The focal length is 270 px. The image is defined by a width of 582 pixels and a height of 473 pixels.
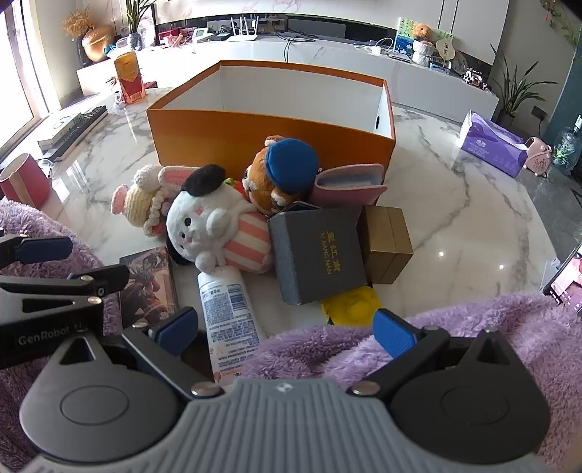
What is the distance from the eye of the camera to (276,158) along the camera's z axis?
0.20 m

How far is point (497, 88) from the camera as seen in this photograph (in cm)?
125.3

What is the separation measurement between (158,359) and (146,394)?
0.053 ft

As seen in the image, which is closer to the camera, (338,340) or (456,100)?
(338,340)

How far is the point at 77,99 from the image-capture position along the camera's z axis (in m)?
1.65

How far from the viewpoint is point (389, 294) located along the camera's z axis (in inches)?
10.24

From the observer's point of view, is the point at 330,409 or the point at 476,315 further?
the point at 476,315

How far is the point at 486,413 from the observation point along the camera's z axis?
38 mm

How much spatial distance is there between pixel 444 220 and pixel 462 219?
0.04 m

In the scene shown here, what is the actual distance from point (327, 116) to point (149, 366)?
1.531 ft

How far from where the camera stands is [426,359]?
0.07 m

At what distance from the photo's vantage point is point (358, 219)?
10.17 inches

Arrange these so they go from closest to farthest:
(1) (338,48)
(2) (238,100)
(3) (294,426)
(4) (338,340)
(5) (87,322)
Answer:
(3) (294,426)
(5) (87,322)
(4) (338,340)
(2) (238,100)
(1) (338,48)

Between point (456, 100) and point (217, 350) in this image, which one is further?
point (456, 100)

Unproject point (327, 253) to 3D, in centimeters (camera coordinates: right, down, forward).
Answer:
(3.1, 0.7, 21.4)

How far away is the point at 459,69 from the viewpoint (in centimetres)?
127.3

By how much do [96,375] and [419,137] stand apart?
1.896 feet

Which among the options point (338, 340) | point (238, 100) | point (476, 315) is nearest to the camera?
point (476, 315)

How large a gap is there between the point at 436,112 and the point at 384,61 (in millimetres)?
493

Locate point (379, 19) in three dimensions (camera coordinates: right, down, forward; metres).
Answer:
(0.601, -1.481, 1.246)

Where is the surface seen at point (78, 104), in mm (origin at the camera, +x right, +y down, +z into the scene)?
(-1768, -1189, 1553)

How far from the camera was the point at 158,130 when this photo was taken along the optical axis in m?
0.28

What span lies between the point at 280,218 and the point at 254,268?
2.15 inches
